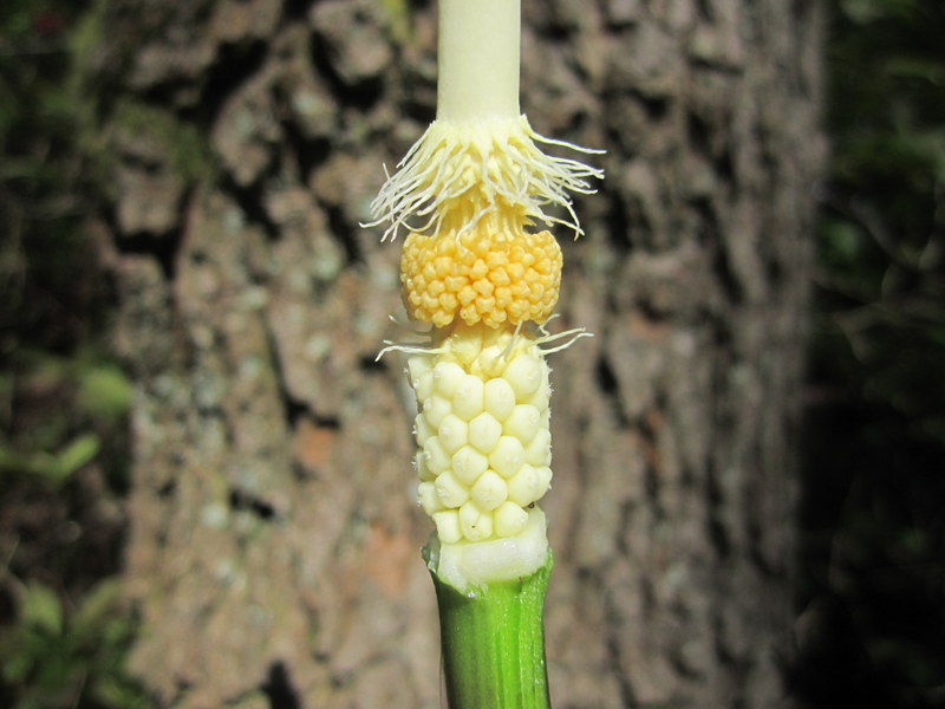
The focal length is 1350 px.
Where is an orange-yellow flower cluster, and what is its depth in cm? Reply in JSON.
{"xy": [481, 275], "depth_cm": 12.3}
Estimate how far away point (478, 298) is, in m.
0.12
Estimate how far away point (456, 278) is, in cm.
12.3
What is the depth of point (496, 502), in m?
0.13
